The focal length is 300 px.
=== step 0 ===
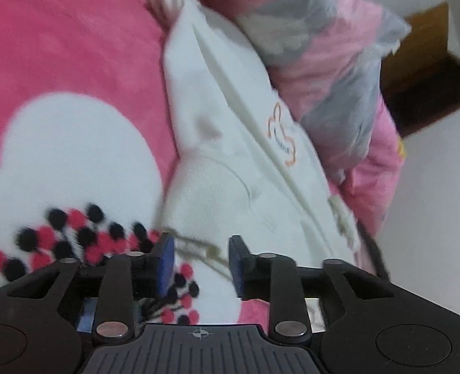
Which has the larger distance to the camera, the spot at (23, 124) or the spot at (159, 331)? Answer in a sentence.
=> The spot at (23, 124) is the more distant one.
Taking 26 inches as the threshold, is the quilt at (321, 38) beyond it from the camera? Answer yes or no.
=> no
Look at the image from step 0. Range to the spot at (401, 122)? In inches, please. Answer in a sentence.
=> It's about 88.0 inches away.
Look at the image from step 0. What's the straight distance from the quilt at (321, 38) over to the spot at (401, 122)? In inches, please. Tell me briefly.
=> About 85.6 inches apart.
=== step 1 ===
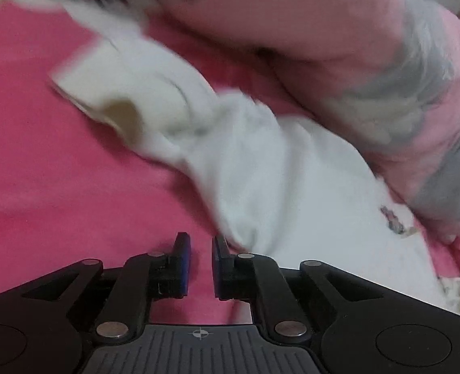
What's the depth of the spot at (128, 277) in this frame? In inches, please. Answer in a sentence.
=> It's 3.4 inches away.
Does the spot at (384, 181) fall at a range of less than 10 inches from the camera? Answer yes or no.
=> no
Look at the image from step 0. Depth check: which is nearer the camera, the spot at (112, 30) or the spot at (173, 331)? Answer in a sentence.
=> The spot at (173, 331) is nearer.
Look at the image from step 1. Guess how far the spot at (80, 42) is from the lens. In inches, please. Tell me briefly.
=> 8.2 inches, roughly.
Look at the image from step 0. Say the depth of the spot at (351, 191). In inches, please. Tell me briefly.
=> Somewhere near 36.9 inches.
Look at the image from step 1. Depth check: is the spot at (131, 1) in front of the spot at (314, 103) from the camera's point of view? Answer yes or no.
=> yes
